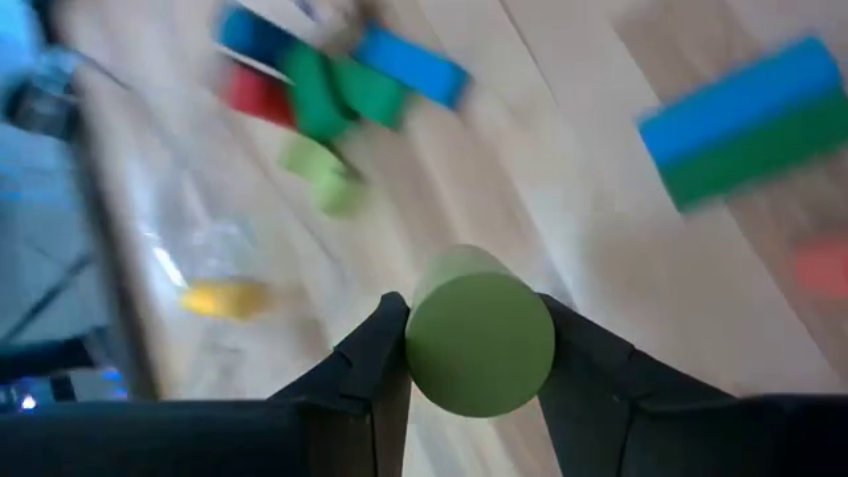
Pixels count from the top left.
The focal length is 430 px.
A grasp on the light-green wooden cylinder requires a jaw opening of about 30 mm.
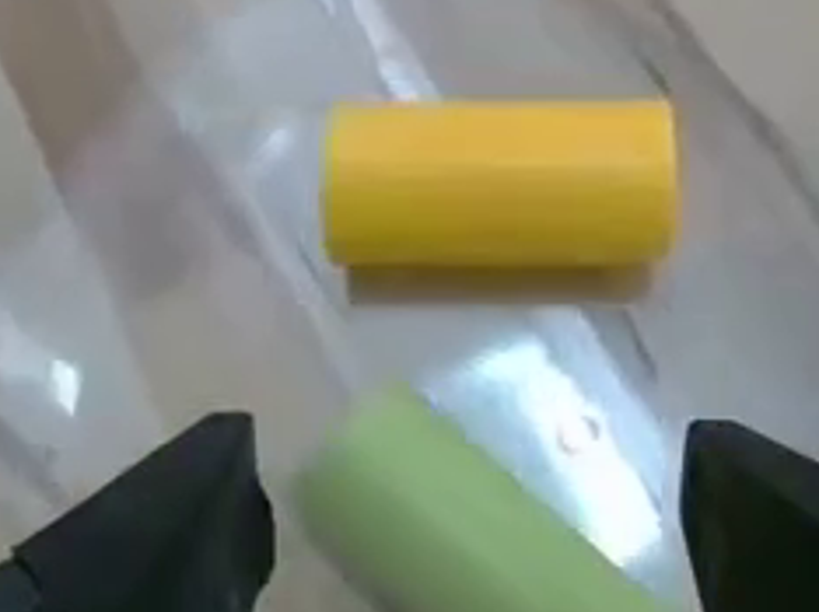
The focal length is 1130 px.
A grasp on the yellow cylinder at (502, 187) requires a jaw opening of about 29 mm.
